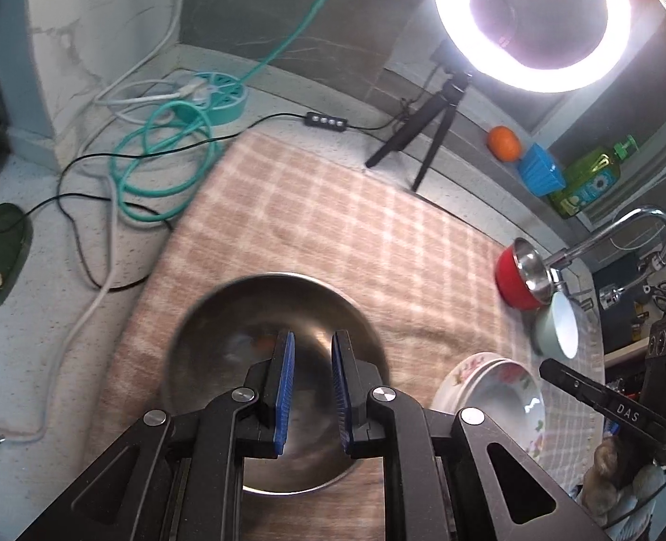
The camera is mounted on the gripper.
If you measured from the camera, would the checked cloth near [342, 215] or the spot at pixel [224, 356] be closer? spot at pixel [224, 356]
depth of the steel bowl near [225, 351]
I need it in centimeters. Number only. 18.5
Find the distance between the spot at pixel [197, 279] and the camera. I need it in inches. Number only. 9.1
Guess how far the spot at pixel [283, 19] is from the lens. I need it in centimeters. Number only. 31.3
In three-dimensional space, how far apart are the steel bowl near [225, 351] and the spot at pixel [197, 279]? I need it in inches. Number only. 3.1
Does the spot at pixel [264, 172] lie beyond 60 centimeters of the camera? No.
